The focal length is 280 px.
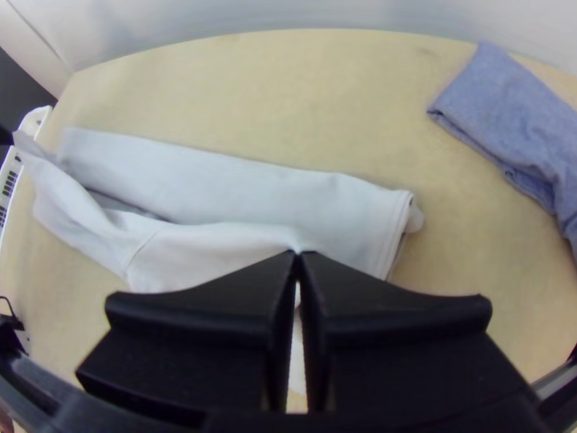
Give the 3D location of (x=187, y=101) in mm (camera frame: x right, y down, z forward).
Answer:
(-148, -161, 351)

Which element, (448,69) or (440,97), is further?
(448,69)

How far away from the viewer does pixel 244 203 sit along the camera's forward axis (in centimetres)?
25.6

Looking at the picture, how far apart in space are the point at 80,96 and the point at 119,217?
47.4 centimetres

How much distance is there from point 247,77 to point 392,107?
0.642ft

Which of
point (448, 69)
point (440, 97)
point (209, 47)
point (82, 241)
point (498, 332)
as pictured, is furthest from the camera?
point (209, 47)

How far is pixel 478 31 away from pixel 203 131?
507mm

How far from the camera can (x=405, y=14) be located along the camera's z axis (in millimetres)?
358

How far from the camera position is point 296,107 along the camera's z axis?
11.79 inches

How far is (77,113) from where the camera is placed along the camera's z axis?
0.456 m

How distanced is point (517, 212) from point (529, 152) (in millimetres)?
61

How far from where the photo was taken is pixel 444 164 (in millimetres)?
238

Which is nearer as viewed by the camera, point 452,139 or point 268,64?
point 452,139

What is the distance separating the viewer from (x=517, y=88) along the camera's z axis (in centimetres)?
19.3

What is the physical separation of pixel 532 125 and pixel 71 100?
883 millimetres

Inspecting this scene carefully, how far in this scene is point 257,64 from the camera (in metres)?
0.337

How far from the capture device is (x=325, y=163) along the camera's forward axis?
0.888ft

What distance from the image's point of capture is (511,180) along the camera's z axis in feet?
0.673

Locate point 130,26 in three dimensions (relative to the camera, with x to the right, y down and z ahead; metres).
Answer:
(-0.439, -0.490, 0.517)

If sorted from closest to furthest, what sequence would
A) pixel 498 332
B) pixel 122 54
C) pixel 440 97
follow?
pixel 498 332 < pixel 440 97 < pixel 122 54

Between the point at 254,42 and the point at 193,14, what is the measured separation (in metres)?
0.274

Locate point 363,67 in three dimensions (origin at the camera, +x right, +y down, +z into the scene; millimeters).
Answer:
(92, -181, 293)

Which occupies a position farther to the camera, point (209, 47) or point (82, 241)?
point (209, 47)
